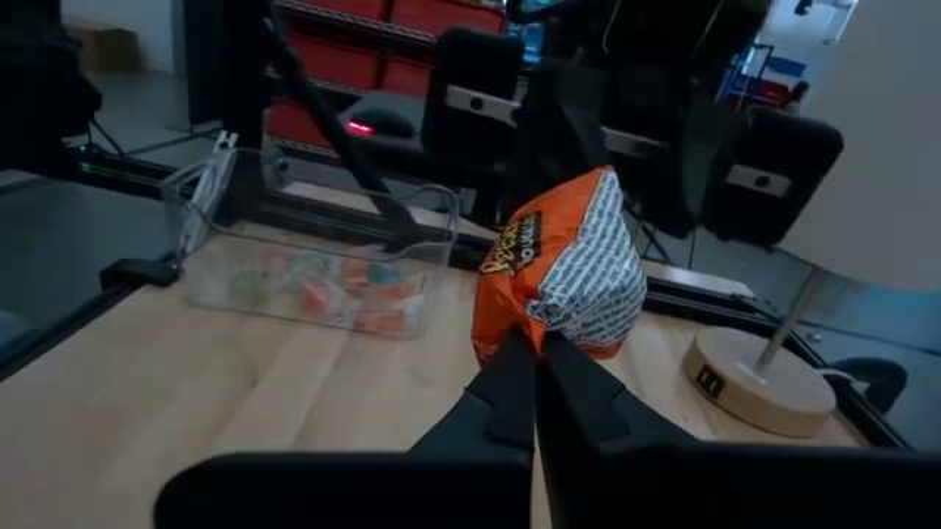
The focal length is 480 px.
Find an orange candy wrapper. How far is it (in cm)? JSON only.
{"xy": [563, 281], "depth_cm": 10.8}
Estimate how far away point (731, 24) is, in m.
0.212
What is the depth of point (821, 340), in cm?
258.0
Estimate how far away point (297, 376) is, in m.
0.380
